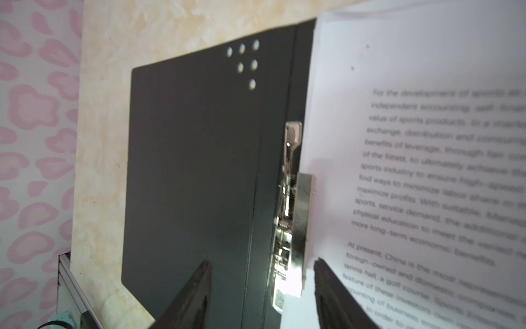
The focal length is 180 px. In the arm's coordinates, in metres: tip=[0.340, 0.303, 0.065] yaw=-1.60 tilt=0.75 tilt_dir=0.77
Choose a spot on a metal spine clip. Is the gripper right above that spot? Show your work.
Metal spine clip: at (287, 278)
Spot straight below the gripper: (293, 242)
Offset right in the image ≈ -0.006 m
Offset up in the image ≈ -0.026 m
Image right, in the arm's axes = (cos(yaw), sin(yaw)) = (cos(-1.60), sin(-1.60)) = (-0.029, -1.000)
Image up, in the arm's axes = (-sin(yaw), cos(yaw)) = (1.000, -0.029)
Move = offset right × image right + offset up × image up = -0.006 × (-0.029, -1.000) + (-0.026) × (1.000, -0.029) = (-0.026, 0.007) m
Target = tip + move = (0.340, 0.303) + (-0.026, 0.007) = (0.314, 0.310) m
Distance to move = √((-0.026)² + 0.007²) = 0.027 m
Lined up (within 0.02 m)? 0.027 ≥ 0.02, so no
